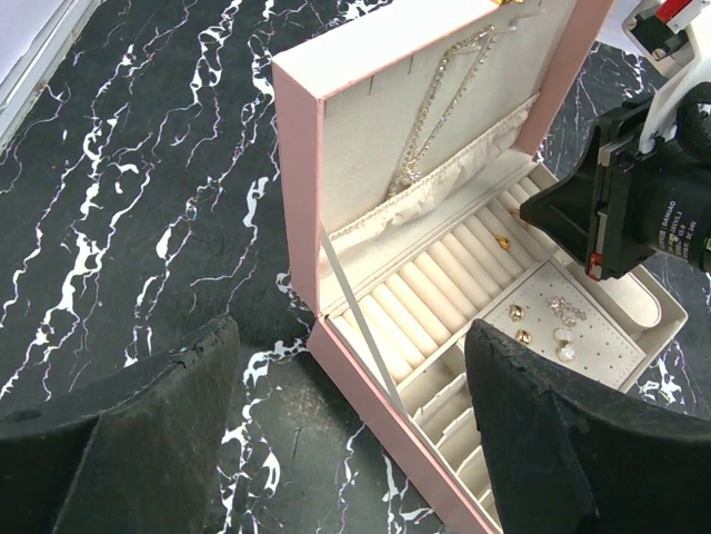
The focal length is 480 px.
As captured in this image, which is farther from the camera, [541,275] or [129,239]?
[129,239]

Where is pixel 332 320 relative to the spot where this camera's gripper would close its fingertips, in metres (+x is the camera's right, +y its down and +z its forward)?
(-0.013, 0.015, 0.154)

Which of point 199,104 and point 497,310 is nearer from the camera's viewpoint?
point 497,310

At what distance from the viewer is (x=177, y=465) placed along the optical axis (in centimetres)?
9.8

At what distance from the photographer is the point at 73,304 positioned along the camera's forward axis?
1.165 ft

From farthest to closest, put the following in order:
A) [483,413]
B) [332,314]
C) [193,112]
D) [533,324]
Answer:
[193,112] > [533,324] > [332,314] > [483,413]

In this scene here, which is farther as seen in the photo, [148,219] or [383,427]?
[148,219]

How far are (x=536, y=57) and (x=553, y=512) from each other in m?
0.300

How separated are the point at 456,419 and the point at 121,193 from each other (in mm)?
316

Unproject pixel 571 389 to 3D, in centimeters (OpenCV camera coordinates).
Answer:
(4.0, 2.3, 8.8)

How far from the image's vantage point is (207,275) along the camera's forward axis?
38.3cm

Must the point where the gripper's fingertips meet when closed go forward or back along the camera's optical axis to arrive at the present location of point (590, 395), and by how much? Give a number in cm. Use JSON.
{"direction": "back", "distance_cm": 6.4}

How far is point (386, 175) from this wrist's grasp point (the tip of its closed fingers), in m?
0.150

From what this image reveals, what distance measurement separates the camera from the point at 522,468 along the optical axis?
9.8cm

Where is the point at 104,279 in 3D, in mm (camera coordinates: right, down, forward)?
(-192, 10, 367)

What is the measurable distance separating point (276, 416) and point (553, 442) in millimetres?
296

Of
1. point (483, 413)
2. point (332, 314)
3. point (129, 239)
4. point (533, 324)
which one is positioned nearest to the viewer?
point (483, 413)

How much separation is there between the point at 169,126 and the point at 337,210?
0.244 meters

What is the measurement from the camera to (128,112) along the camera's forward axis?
42.7cm

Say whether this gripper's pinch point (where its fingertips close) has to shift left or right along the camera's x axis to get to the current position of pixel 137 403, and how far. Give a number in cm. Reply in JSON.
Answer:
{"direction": "left", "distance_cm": 3.6}

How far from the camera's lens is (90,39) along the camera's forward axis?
450 mm

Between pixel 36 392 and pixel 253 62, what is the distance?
345mm

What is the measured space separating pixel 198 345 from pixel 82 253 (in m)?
0.311

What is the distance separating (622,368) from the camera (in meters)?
0.334

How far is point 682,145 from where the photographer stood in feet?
0.819

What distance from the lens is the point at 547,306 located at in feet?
1.133

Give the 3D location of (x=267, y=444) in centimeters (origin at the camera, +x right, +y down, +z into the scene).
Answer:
(-6.3, 12.7, 34.4)
